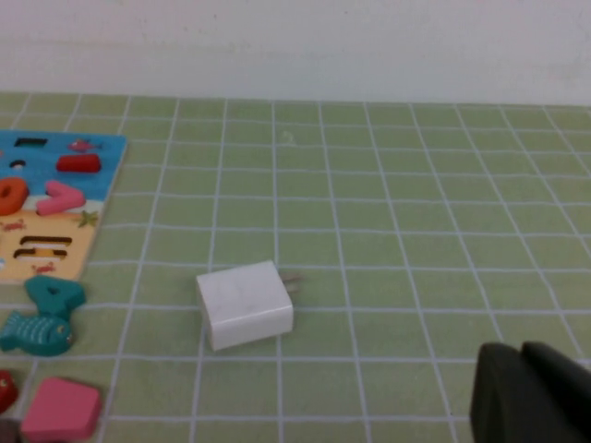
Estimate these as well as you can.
The actual distance between pixel <118, 242> and pixel <482, 292> is close to 0.22 m.
Relative to the camera, pixel <500, 62> sits at a depth of 0.47 m.
In camera coordinates, pixel <482, 126> has a depth of 0.47 m.
Pixel <118, 242> sits 0.35 m from the camera.
Straight-line distance, pixel <223, 204> to pixel <155, 332>: 0.11 m.
From the viewpoint of this photo, pixel <543, 293> is 0.34 m away.
